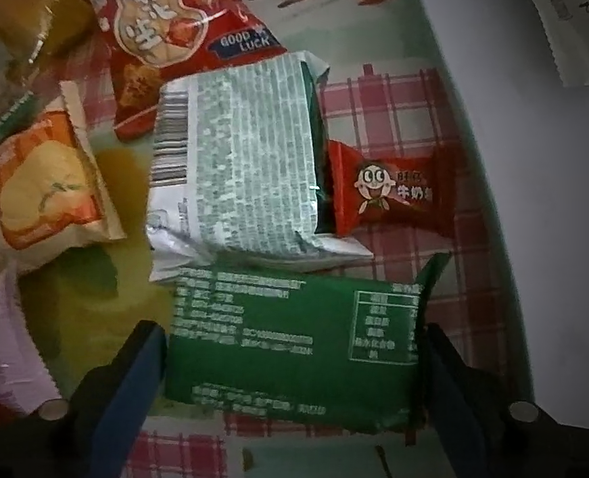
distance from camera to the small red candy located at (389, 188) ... 4.6 in
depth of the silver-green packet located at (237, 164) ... 4.5 in
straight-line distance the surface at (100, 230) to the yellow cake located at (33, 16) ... 4.3 in
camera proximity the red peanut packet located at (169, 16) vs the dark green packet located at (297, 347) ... The dark green packet
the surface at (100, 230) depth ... 5.2 in
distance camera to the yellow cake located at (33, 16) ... 5.5 in
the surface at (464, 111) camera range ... 4.0 in
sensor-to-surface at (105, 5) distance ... 4.7 in
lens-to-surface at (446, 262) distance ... 4.8 in
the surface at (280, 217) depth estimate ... 4.4 in
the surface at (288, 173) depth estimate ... 4.4 in
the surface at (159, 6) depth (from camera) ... 4.9 in
